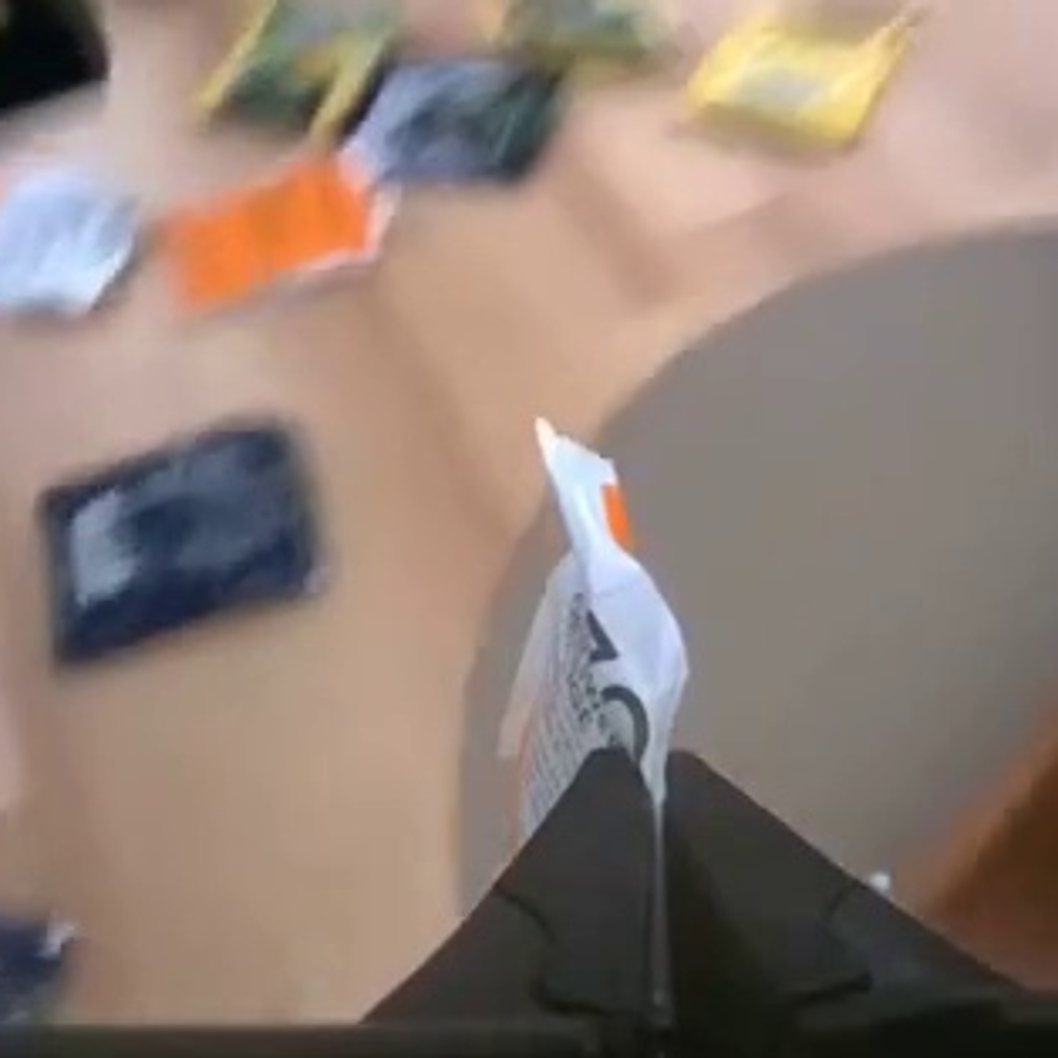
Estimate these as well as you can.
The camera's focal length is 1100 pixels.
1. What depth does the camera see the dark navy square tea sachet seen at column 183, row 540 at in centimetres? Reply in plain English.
The camera is separated from the dark navy square tea sachet seen at column 183, row 540 by 30 cm.
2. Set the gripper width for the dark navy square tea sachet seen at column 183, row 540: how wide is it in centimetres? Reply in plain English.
In reality, the dark navy square tea sachet seen at column 183, row 540 is 7 cm wide.
